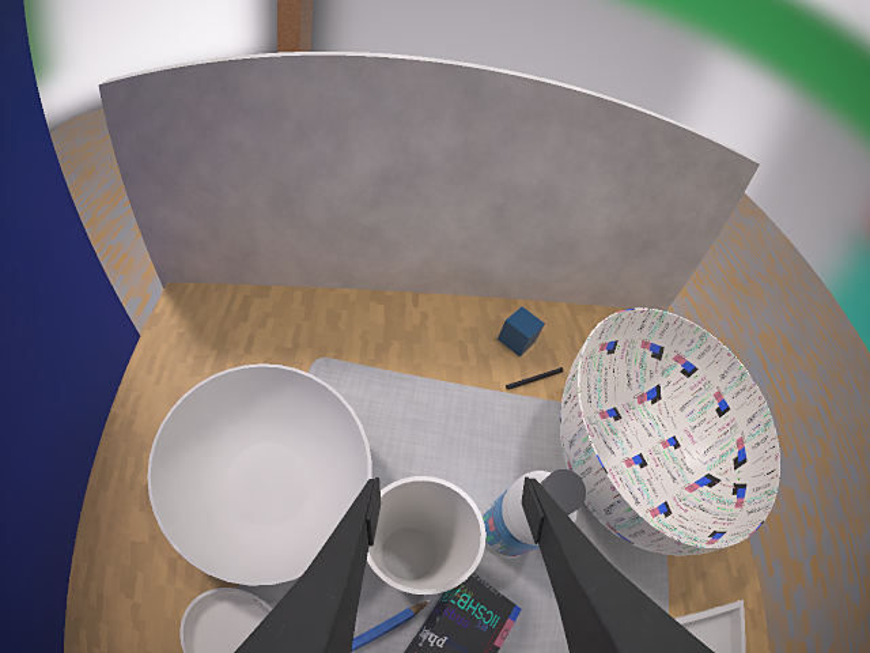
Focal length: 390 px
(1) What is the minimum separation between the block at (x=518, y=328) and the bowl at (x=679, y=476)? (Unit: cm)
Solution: 6.7
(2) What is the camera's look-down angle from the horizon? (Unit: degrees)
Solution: 49
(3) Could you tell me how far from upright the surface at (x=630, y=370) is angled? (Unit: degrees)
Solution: 38
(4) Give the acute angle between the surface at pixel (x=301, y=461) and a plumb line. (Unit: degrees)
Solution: 87
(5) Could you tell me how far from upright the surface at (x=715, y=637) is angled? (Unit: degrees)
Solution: 90
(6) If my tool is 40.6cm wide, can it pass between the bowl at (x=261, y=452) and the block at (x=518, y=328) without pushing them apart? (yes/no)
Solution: no
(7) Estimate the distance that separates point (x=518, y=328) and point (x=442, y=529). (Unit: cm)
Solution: 23.8
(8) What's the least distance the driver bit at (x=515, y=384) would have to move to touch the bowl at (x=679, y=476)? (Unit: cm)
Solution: 4.2
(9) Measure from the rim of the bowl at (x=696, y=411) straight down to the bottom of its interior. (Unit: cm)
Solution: 10.5
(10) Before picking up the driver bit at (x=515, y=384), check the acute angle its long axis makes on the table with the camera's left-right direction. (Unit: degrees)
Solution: 22
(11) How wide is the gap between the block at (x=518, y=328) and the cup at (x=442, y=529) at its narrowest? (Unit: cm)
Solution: 22.3
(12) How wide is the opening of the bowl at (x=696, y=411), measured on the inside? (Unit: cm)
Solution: 24.7
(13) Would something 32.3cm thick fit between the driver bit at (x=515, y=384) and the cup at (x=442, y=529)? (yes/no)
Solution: no
